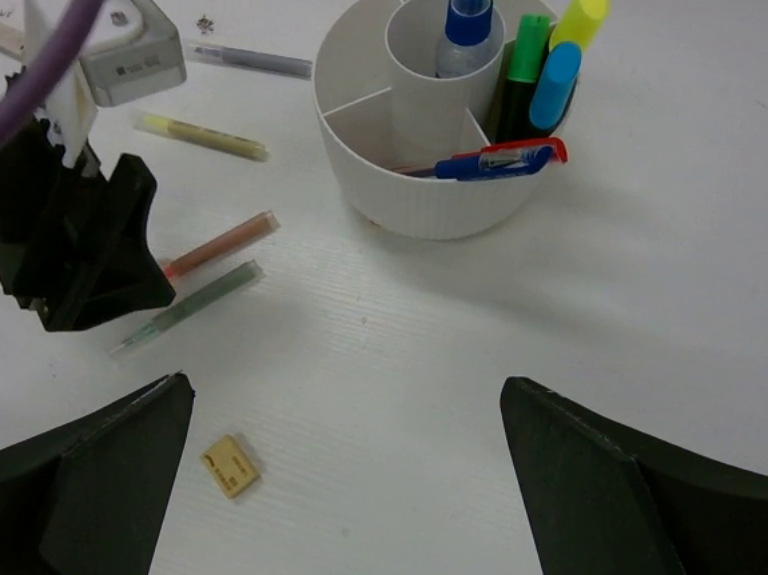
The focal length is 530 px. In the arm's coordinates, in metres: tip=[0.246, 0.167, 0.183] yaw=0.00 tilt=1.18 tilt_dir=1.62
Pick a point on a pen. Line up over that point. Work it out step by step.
Pen: pixel (152, 123)
Going straight down, the gripper lands at: (381, 444)
Error right in the image ≈ -0.178 m
Error up in the image ≈ 0.252 m
Image right, in the arm's axes = (cos(yaw), sin(yaw)) = (cos(0.00), sin(0.00)) = (1.000, 0.000)
Image up, in the arm's axes = (-sin(yaw), cos(yaw)) = (0.000, 1.000)
Move = error right × image right + error up × image up = -0.178 × (1.000, 0.000) + 0.252 × (0.000, 1.000) = (-0.178, 0.252) m
Target = tip + move = (0.246, 0.167) + (-0.178, 0.252) = (0.068, 0.419) m
Distance to move = √((-0.178)² + 0.252²) = 0.309 m
Lined up before the move (within 0.02 m)? 0.309 ≥ 0.02, so no
